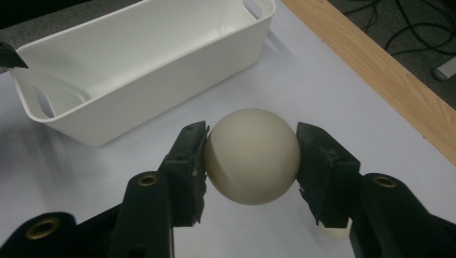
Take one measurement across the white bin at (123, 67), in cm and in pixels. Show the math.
Real span ~ 26.2 cm
Edge pixels: (24, 109), (271, 17)
Span in pixels = sqrt((271 - 24)**2 + (109 - 17)**2) = 264 px
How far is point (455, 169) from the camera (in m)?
0.300
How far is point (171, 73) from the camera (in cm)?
25.0
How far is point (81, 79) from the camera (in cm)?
30.0
